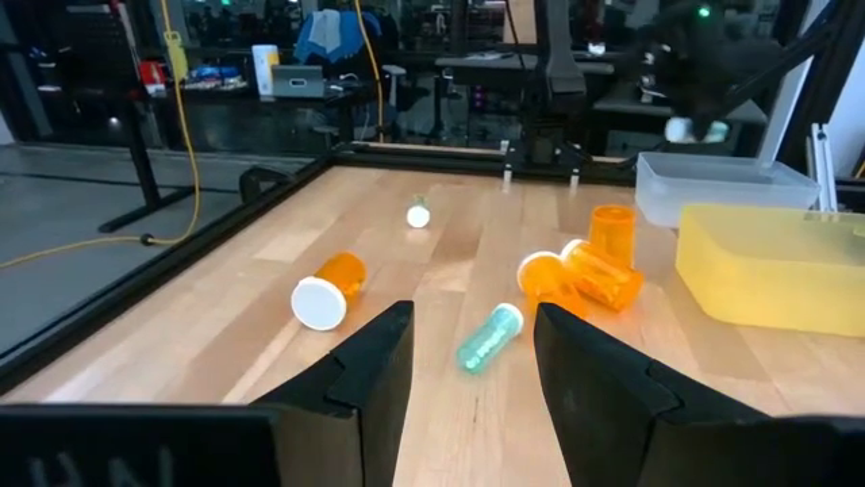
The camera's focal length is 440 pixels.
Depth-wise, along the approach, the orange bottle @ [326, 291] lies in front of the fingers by 22.0 cm.
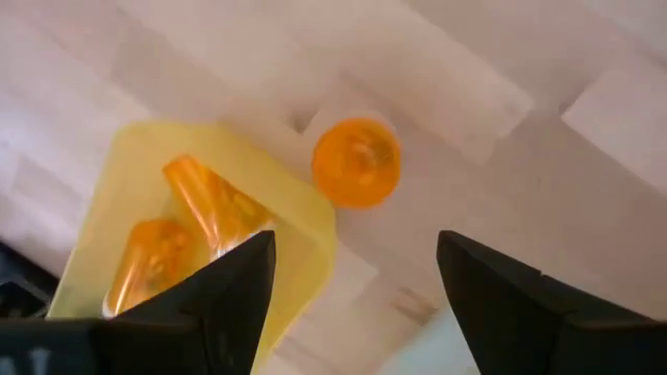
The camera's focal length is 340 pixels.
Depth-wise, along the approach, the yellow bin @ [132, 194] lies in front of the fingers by 8.8 cm.
